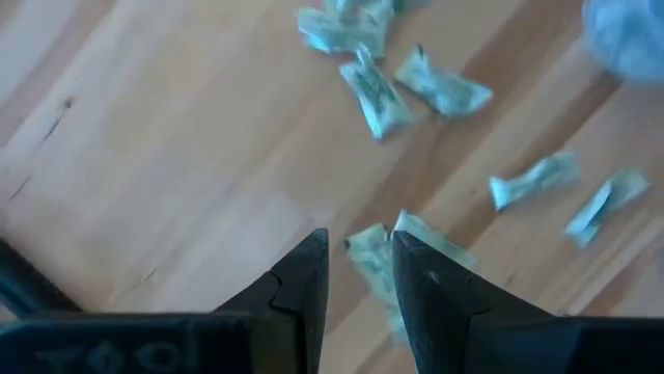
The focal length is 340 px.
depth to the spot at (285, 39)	23.9cm
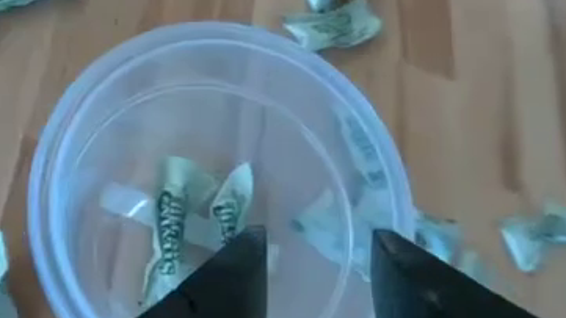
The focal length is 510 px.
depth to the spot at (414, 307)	8.5cm
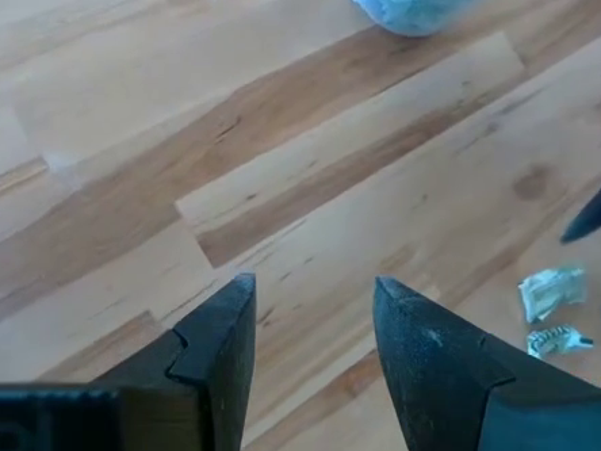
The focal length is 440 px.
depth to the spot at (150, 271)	23.2cm
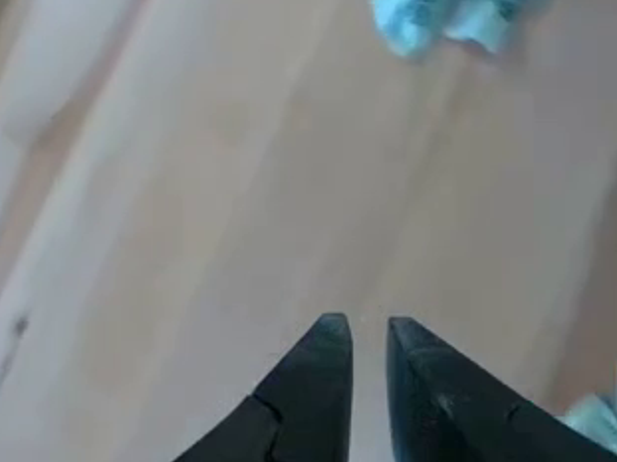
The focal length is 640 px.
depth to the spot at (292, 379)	8.0cm
